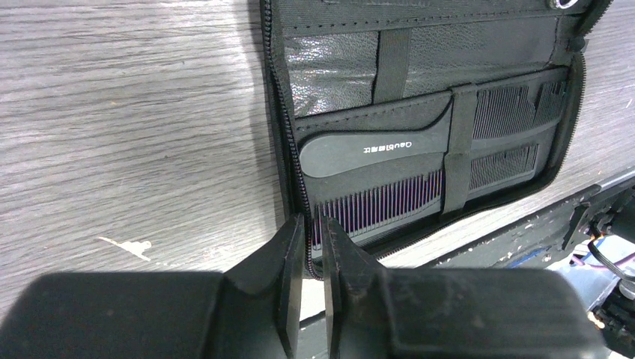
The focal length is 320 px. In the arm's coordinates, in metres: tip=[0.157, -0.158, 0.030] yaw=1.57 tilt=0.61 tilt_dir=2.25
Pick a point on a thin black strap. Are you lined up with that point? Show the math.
Thin black strap: at (393, 51)
Going straight down, the gripper lands at: (292, 199)
Offset right in the image ≈ 0.052 m
Offset up in the image ≈ 0.068 m
Image right, in the arm's axes = (cos(yaw), sin(yaw)) = (cos(1.57), sin(1.57)) = (0.001, 1.000)
Image up, in the arm's axes = (-sin(yaw), cos(yaw)) = (-1.000, 0.001)
Move = offset right · image right + offset up · image up = 0.052 · (0.001, 1.000) + 0.068 · (-1.000, 0.001) = (-0.068, 0.052) m
Goal = tip + move = (0.157, -0.158) + (-0.068, 0.052) = (0.089, -0.106) m
Length of the move = √((-0.068)² + 0.052²) = 0.086 m
Lined up (within 0.02 m)? 0.086 ≥ 0.02, so no
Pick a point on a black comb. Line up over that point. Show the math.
Black comb: at (371, 209)
Going straight down, the gripper lands at: (292, 199)
Offset right in the image ≈ 0.041 m
Offset up in the image ≈ -0.012 m
Image right, in the arm's axes = (cos(yaw), sin(yaw)) = (cos(1.57), sin(1.57)) = (0.001, 1.000)
Image up, in the arm's axes = (-sin(yaw), cos(yaw)) = (-1.000, 0.001)
Move = offset right · image right + offset up · image up = 0.041 · (0.001, 1.000) + (-0.012) · (-1.000, 0.001) = (0.012, 0.041) m
Goal = tip + move = (0.157, -0.158) + (0.012, 0.041) = (0.169, -0.117) m
Length of the move = √(0.012² + 0.041²) = 0.043 m
Lined up before the move (within 0.02 m)? 0.043 ≥ 0.02, so no
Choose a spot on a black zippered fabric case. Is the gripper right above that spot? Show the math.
Black zippered fabric case: at (426, 89)
Going straight down, the gripper lands at: (292, 199)
Offset right in the image ≈ 0.076 m
Offset up in the image ≈ 0.048 m
Image right, in the arm's axes = (cos(yaw), sin(yaw)) = (cos(1.57), sin(1.57)) = (0.001, 1.000)
Image up, in the arm's axes = (-sin(yaw), cos(yaw)) = (-1.000, 0.001)
Move = offset right · image right + offset up · image up = 0.076 · (0.001, 1.000) + 0.048 · (-1.000, 0.001) = (-0.048, 0.076) m
Goal = tip + move = (0.157, -0.158) + (-0.048, 0.076) = (0.109, -0.082) m
Length of the move = √((-0.048)² + 0.076²) = 0.090 m
Lined up (within 0.02 m)? 0.090 ≥ 0.02, so no
